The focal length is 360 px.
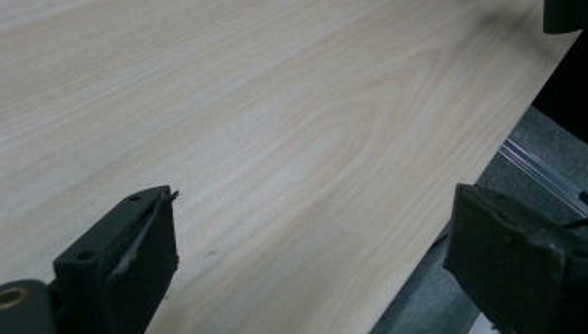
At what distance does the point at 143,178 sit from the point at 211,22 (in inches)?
3.92

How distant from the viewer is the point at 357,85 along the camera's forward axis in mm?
199

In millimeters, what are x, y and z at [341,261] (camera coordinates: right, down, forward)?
(18, 37, 141)

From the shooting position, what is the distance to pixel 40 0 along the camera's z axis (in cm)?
16.7

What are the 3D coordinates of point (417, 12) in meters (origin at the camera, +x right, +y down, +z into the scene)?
(0.087, -0.108, 0.258)

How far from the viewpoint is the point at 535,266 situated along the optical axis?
2.62 inches

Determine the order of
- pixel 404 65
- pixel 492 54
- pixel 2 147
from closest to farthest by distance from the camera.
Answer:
pixel 2 147
pixel 404 65
pixel 492 54

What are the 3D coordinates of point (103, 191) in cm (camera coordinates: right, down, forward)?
(-6.9, 0.9, 12.9)

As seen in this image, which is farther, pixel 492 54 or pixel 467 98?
pixel 492 54

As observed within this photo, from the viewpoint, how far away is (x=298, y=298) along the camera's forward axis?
0.422 feet

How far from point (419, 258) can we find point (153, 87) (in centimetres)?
13.7

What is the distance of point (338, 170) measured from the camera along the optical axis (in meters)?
0.165

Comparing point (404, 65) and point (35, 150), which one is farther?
point (404, 65)

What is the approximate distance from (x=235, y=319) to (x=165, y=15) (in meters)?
0.152

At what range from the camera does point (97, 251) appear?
63 millimetres

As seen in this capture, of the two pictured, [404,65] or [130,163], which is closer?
[130,163]

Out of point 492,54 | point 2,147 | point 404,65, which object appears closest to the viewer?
point 2,147

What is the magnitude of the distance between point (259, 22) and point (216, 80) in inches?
2.10

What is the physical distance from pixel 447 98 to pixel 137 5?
17.8 centimetres

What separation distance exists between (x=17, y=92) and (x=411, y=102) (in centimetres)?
18.6

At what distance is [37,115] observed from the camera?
13.7 cm

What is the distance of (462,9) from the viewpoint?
280mm

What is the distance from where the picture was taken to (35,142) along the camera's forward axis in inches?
5.16
